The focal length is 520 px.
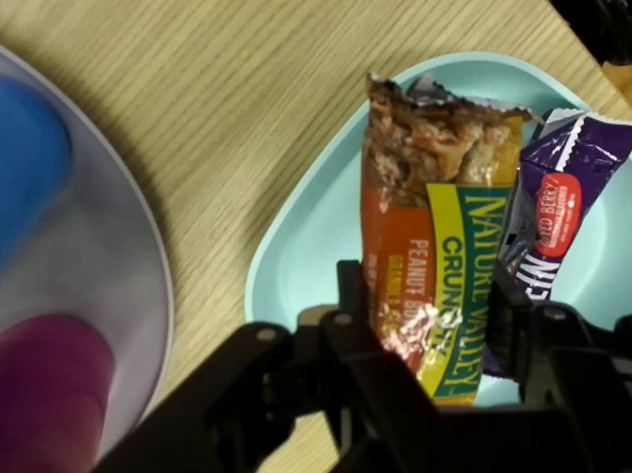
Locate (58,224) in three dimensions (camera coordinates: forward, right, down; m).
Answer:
(0.239, -0.117, -0.006)

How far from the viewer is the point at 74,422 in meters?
0.20

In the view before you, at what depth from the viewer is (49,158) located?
200 mm

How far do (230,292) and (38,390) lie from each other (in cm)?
9.6

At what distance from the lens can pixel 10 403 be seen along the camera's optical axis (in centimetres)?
18.4

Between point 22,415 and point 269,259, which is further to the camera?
point 269,259

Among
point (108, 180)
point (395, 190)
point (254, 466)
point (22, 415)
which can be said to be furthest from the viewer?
point (108, 180)

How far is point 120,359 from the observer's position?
26.1cm

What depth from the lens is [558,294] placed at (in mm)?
287

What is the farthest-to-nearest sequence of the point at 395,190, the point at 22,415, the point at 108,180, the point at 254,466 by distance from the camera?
the point at 108,180, the point at 22,415, the point at 395,190, the point at 254,466

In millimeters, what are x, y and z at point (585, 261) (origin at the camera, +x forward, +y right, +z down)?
(282, 147, 14)

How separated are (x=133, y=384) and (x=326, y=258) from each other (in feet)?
0.39

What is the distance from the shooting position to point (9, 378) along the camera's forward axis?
197 mm

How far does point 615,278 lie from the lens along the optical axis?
27.5 centimetres

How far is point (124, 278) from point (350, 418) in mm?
178

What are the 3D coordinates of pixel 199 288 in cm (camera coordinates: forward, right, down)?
(26.2, -5.8, 2.6)

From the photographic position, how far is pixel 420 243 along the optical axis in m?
0.14

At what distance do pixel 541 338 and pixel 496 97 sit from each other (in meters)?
0.17

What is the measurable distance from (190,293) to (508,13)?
0.662 ft

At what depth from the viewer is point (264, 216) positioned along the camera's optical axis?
0.838 feet

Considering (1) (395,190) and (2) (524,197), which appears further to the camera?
(2) (524,197)

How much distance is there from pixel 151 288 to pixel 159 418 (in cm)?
16.8

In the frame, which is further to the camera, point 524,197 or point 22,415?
point 524,197
